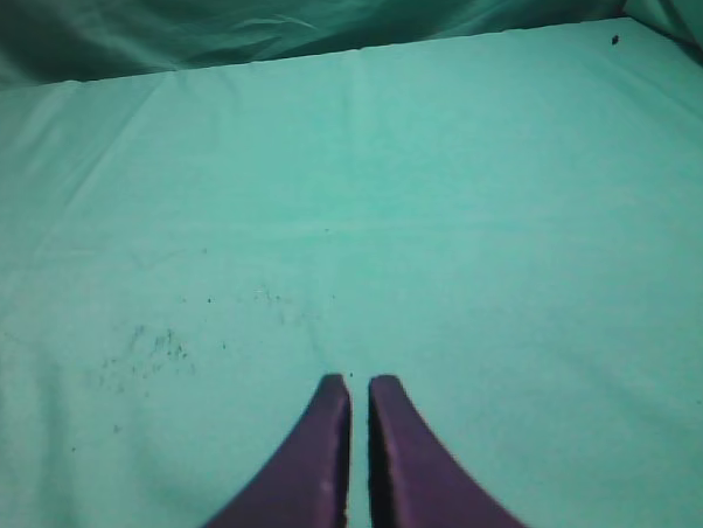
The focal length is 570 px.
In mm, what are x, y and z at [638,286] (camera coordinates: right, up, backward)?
(159, -13, -318)

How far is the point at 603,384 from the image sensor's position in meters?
0.275

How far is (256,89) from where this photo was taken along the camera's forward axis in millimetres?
624

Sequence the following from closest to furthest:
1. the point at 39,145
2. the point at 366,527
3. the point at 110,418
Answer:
the point at 366,527 < the point at 110,418 < the point at 39,145

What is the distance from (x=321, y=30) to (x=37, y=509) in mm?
578

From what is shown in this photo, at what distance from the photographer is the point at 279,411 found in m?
0.294

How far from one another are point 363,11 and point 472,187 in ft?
1.140

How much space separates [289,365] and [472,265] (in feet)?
0.416

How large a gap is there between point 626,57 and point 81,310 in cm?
51.3

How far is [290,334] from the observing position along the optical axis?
334 millimetres

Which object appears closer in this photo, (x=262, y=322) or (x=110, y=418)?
(x=110, y=418)

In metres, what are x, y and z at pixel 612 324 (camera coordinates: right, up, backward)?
(0.137, -0.031, -0.302)

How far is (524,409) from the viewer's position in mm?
272

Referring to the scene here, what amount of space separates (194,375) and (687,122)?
40.1 centimetres

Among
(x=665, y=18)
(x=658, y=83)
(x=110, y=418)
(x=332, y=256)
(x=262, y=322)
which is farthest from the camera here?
(x=665, y=18)

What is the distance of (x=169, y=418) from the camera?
302 millimetres

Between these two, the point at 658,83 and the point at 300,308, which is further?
the point at 658,83

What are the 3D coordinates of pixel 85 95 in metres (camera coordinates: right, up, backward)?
(-0.319, 0.203, -0.692)

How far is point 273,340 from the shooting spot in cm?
33.2

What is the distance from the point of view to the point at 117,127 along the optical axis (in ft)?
1.964

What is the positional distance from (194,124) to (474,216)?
32.4 cm

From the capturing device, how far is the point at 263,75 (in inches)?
25.63

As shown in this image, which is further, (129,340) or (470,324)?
(129,340)
